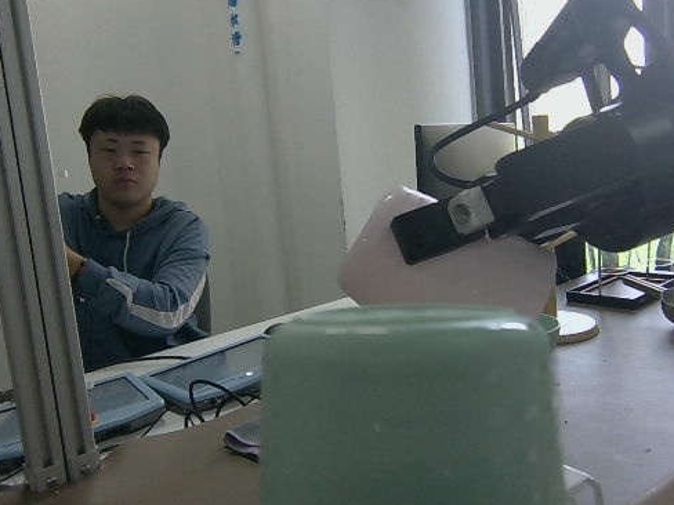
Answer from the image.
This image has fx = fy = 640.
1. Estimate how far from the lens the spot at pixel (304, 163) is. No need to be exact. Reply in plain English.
The range from the camera to the spot at pixel (304, 163) is 2665 mm.
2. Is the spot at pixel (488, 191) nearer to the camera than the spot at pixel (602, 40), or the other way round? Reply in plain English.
For the spot at pixel (602, 40) versus the spot at pixel (488, 191), closer to the camera is the spot at pixel (488, 191).
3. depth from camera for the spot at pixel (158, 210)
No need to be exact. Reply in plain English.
The z-distance from the camera to the spot at pixel (158, 210) is 1512 mm.
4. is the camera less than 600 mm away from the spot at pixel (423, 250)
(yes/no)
yes
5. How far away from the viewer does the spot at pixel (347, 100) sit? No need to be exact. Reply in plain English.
In this image, the depth of the spot at pixel (347, 100) is roughly 2586 mm.
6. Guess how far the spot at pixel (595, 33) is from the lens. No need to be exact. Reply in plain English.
The depth of the spot at pixel (595, 33) is 308 mm.
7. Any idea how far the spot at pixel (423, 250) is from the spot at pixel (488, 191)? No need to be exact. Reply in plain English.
The straight-line distance between the spot at pixel (423, 250) and the spot at pixel (488, 191) is 39 mm.
